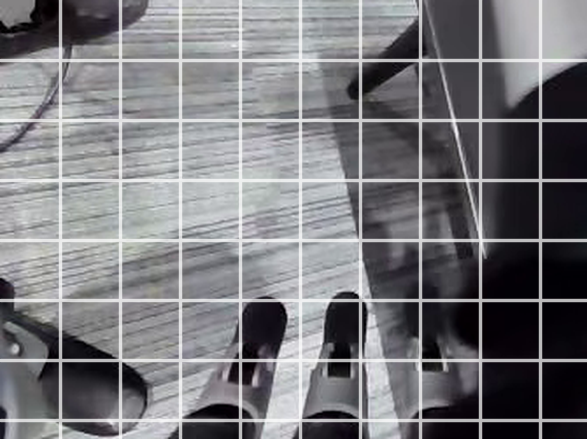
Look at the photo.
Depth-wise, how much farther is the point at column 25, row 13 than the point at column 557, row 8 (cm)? The point at column 25, row 13 is farther by 50.4 centimetres.
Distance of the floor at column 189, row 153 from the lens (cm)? Roughly 63.9 centimetres.
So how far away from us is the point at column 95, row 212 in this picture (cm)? 59.7 centimetres from the camera.
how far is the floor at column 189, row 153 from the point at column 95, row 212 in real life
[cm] About 11.9 centimetres, straight-line.
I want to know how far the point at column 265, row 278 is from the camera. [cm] Somewhere near 63.5 centimetres.
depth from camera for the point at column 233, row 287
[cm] Its depth is about 62.2 centimetres.
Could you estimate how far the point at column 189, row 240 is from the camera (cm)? I'd say 61.9 centimetres.
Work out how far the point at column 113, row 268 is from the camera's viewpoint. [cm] It's roughly 59.1 centimetres from the lens.
